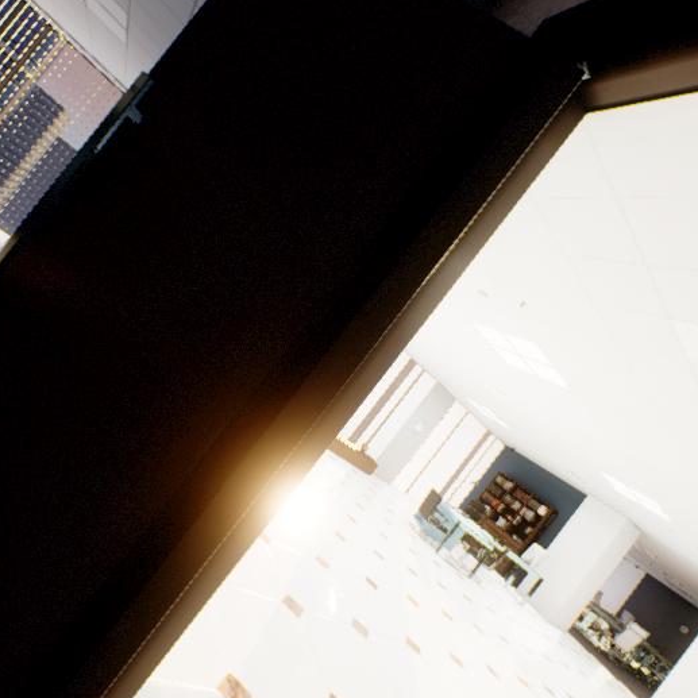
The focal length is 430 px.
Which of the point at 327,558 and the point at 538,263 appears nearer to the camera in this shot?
the point at 538,263

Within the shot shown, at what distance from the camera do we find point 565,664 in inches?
285

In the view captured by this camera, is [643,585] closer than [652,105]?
No

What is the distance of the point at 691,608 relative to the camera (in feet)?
57.2

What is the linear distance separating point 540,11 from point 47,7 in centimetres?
746

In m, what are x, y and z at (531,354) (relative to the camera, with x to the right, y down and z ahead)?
(2.02, 0.08, 4.90)

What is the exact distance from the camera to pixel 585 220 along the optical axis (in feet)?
8.08

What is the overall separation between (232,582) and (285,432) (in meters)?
2.24

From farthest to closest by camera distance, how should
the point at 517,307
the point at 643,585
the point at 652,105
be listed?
the point at 643,585
the point at 517,307
the point at 652,105

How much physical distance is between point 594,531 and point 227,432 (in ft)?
38.9

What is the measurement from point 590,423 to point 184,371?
583cm

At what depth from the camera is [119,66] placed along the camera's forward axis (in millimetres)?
6004

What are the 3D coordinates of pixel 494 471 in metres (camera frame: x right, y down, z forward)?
(4.44, 3.81, 13.28)

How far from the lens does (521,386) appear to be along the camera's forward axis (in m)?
6.35

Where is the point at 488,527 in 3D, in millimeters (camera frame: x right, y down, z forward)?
(3838, 4985, 11974)

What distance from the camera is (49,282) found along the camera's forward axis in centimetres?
114

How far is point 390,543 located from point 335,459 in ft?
10.6

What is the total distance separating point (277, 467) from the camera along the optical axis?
1034mm

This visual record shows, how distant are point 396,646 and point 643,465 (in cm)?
413

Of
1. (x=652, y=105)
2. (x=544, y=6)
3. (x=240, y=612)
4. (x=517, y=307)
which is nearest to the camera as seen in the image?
(x=544, y=6)

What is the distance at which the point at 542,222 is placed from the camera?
107 inches

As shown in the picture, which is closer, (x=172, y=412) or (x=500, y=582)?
(x=172, y=412)

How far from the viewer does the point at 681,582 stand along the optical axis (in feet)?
45.2
